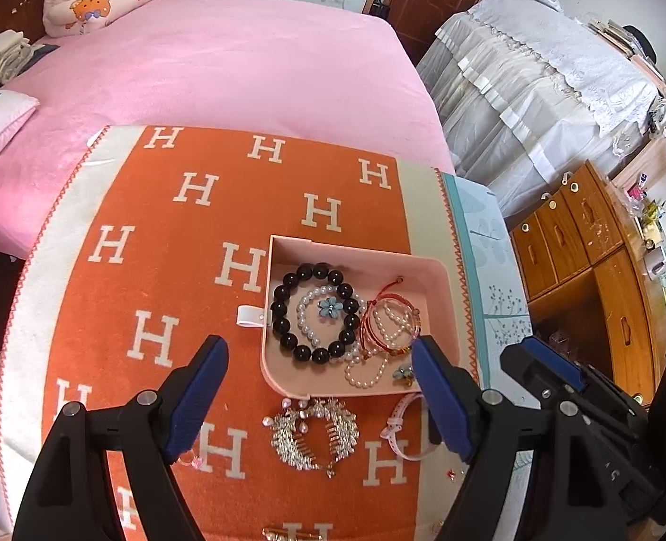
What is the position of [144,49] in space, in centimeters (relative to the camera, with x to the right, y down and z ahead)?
(-64.8, -75.9, 62.7)

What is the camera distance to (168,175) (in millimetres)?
299

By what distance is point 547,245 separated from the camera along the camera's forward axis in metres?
0.913

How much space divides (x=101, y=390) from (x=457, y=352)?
331 mm

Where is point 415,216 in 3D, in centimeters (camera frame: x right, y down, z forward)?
(10.9, -7.0, 36.9)

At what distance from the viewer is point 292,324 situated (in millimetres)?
263

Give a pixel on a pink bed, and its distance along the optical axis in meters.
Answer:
(214, 67), 0.632 meters

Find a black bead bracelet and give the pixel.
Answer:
[281, 323]

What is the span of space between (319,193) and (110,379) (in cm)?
30.6

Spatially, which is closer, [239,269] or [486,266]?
[239,269]

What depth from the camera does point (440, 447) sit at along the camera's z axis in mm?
246

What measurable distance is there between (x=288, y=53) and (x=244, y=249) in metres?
0.839

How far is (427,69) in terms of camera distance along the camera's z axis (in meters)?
1.750

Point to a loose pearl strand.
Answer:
(369, 376)

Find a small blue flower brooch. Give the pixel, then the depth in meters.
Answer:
[329,307], 0.268 meters

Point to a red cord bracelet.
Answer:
(375,307)

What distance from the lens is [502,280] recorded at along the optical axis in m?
0.370

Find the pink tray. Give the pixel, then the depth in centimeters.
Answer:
(442,290), 28.6 centimeters

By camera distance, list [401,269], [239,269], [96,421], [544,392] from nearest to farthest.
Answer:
1. [96,421]
2. [544,392]
3. [239,269]
4. [401,269]

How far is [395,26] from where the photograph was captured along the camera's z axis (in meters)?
2.235

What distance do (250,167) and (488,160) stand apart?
1.245 m

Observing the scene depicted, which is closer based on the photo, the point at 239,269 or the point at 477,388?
the point at 477,388

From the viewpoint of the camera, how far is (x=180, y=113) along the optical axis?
519 mm
